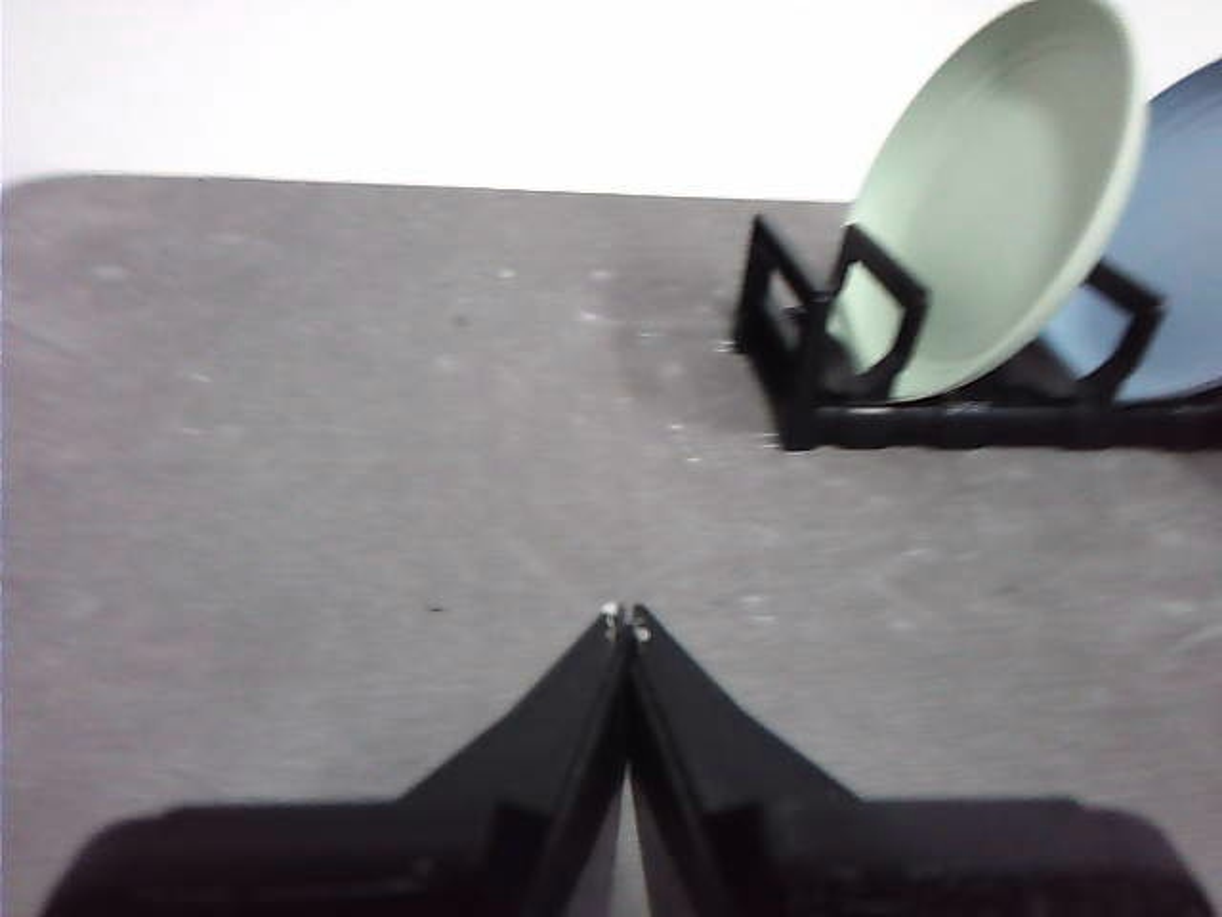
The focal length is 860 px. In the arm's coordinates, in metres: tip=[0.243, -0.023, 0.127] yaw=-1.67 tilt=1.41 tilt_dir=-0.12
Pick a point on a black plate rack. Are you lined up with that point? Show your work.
Black plate rack: at (1028, 402)
Spot straight below the gripper: below the picture
Error right in the picture ≈ 0.215 m
Error up in the picture ≈ 0.304 m
Picture right, in the arm's axes = (cos(yaw), sin(yaw)) = (cos(-1.67), sin(-1.67)) = (-0.099, -0.995)
Picture up, in the arm's axes = (-sin(yaw), cos(yaw)) = (0.995, -0.099)
Move = error right × picture right + error up × picture up = 0.215 × (-0.099, -0.995) + 0.304 × (0.995, -0.099) = (0.281, -0.244) m
New position = tip + move = (0.243, -0.023) + (0.281, -0.244) = (0.524, -0.267) m
Length of the move = √(0.281² + (-0.244)²) = 0.372 m
Lined up (within 0.02 m)? 0.372 ≥ 0.02, so no
